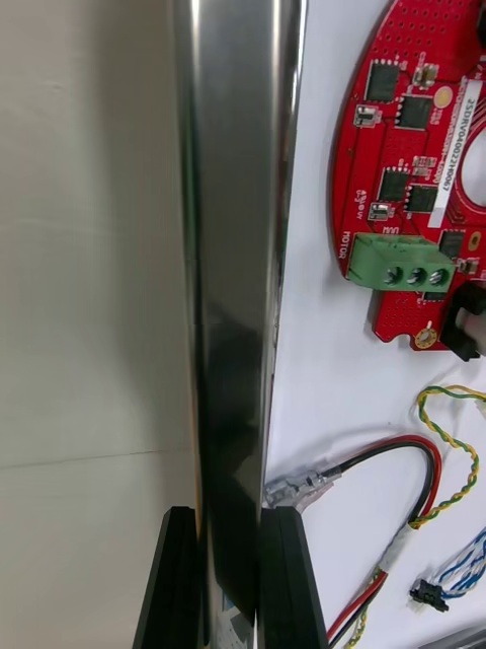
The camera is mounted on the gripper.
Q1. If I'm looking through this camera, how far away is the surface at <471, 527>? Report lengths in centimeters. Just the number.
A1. 20.0

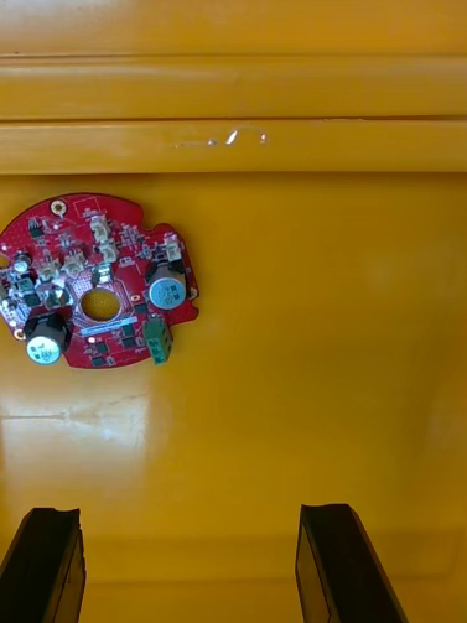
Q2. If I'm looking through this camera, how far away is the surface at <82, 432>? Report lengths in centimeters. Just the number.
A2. 26.1

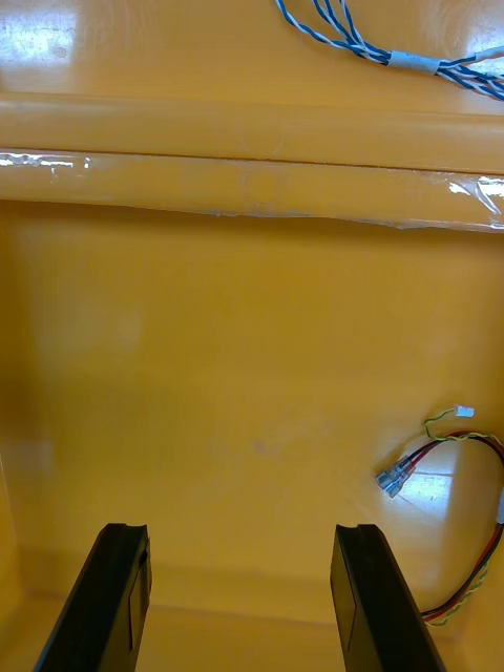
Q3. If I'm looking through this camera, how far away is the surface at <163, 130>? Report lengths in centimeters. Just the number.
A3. 14.6

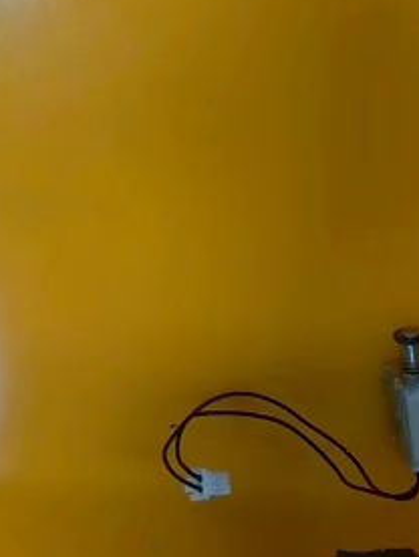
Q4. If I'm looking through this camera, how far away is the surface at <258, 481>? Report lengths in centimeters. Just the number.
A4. 17.5

